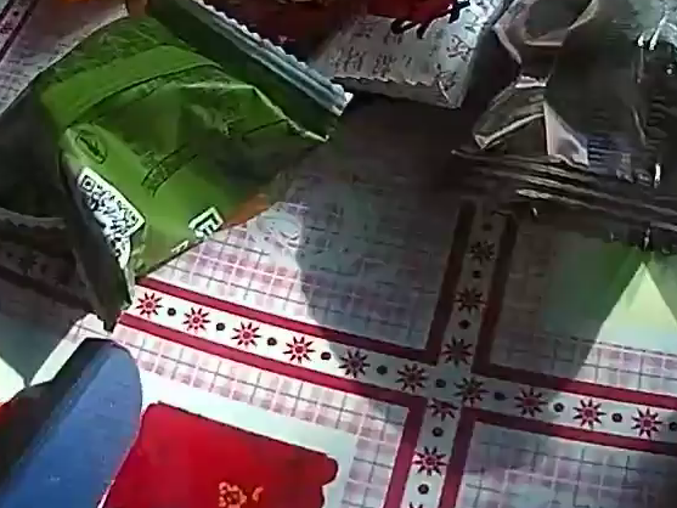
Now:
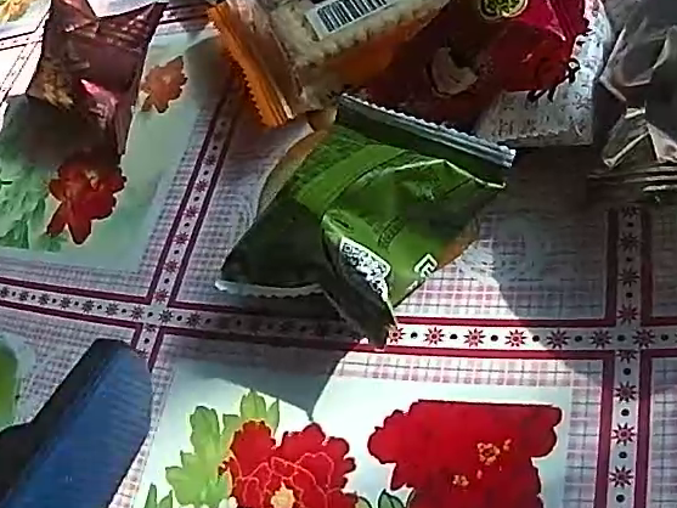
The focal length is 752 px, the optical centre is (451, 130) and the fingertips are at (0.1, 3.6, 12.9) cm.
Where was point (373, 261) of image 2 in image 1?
[119, 209]
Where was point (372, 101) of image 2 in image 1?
out of view
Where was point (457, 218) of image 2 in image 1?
[261, 167]
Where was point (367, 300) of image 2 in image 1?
[103, 257]
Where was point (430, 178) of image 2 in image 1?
[229, 106]
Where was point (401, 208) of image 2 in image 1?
[184, 139]
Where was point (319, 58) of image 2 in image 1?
out of view
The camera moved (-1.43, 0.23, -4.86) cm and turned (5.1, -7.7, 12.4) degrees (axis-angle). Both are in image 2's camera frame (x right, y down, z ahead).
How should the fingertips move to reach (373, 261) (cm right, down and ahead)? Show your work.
In image 1: (119, 209)
Lens distortion: too large to triangulate
Depth ≈ 15.5 cm
Right of the camera = (x - centre x) * depth / focal length = (373 - 451) * 15.5 / 752 = -1.6 cm
Down from the camera = (y - centre y) * depth / focal length = (261 - 130) * 15.5 / 752 = 2.7 cm
From the fingertips = (right, down, depth) - fingertips = (-1.6, 2.7, 15.5) - (0.1, 3.6, 12.9) = (-1.7, -0.9, 2.6) cm
If I closed now, would that point be between the fingertips? no
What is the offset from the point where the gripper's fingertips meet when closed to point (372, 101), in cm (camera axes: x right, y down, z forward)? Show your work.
In image 1: out of view, so can't triangulate
Depth ≈ 20.9 cm
Right of the camera = (x - centre x) * depth / focal length = (372 - 451) * 20.9 / 752 = -2.2 cm
Down from the camera = (y - centre y) * depth / focal length = (101 - 130) * 20.9 / 752 = -0.8 cm
From the fingertips = (right, down, depth) - fingertips = (-2.2, -0.8, 20.9) - (0.1, 3.6, 12.9) = (-2.3, -4.4, 8.0) cm
If I closed now, would that point be between the fingertips? no
